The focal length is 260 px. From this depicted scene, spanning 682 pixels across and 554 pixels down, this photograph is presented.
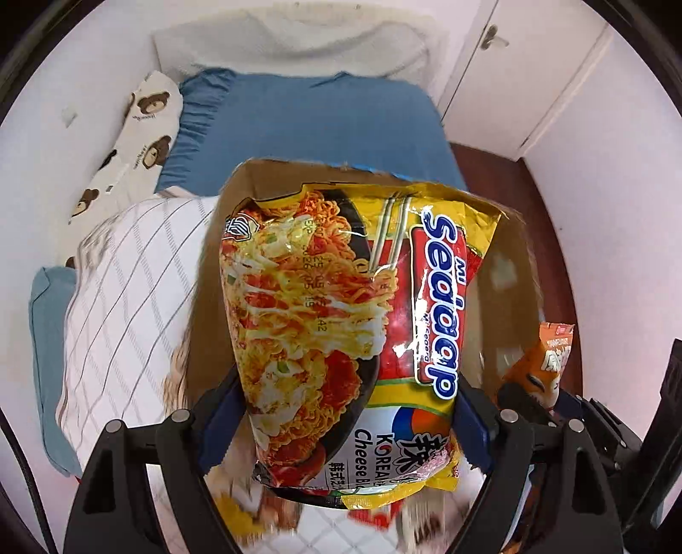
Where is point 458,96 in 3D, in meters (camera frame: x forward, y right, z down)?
(1.181, 0.710, -1.186)

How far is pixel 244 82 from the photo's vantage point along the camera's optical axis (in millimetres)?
903

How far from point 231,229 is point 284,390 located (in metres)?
0.064

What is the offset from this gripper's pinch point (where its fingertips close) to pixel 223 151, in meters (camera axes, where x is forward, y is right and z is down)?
(0.643, -0.426, -0.520)

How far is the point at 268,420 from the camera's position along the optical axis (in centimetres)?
8.8

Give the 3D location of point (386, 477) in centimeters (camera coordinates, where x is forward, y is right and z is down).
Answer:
(8.5, 1.7, 7.7)

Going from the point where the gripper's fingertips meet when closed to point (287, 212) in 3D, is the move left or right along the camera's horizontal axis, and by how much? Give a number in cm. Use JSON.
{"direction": "left", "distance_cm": 2.1}

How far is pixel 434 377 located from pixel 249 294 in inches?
2.85

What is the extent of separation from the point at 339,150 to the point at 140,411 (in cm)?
89.7

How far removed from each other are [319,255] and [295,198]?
27 mm

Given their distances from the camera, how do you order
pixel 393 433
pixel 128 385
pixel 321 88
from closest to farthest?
pixel 393 433 → pixel 128 385 → pixel 321 88

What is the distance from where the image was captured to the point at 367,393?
85 mm

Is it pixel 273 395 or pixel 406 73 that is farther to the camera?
pixel 406 73

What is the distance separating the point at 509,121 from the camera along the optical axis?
1277mm

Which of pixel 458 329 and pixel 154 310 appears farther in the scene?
pixel 154 310

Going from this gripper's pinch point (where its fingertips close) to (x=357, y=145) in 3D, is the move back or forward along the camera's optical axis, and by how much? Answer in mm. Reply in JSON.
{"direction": "forward", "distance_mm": 704}

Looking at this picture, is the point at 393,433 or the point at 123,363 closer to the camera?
the point at 393,433

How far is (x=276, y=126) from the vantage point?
83.5 centimetres

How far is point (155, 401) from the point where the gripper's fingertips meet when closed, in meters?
0.270

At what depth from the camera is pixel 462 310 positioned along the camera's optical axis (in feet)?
0.302

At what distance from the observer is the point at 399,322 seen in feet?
0.285

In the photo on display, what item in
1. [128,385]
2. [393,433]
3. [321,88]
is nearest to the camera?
[393,433]

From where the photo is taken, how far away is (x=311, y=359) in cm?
8.7

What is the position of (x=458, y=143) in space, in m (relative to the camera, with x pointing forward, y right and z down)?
(1.567, 0.840, -1.049)

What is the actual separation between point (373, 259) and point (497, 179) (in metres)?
1.946

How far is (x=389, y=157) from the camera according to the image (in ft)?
2.720

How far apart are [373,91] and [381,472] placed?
1.316 metres
